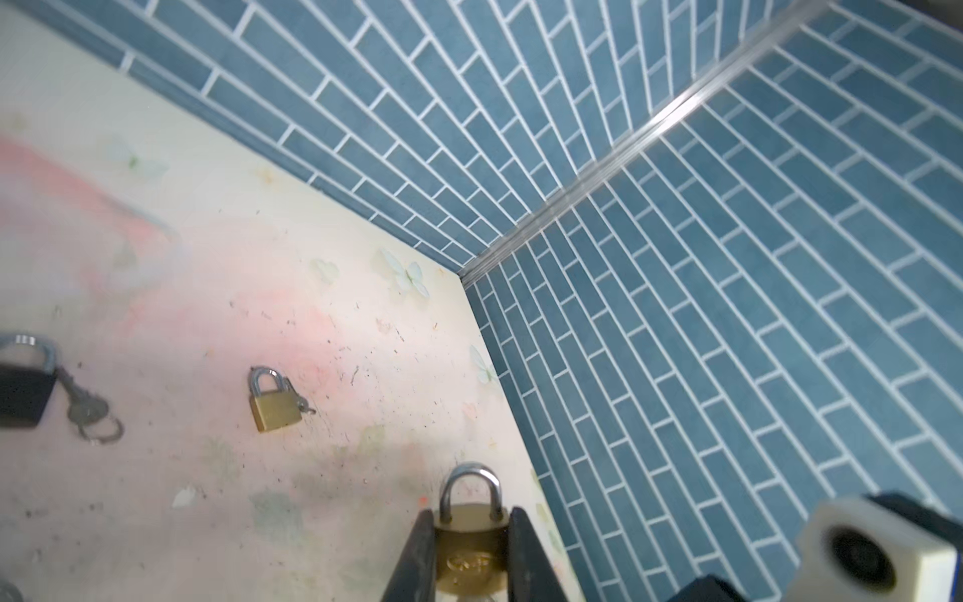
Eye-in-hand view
(1) Which would be the incorrect pick if the instruction was 'take the one on the left in this view', the small padlock @ (276,406) or the brass padlock @ (469,525)?
Solution: the brass padlock
(2) If this picture were rotated 180 degrees, would the brass padlock @ (469,525) end up to the left or right of the small padlock @ (276,406)?
Solution: left
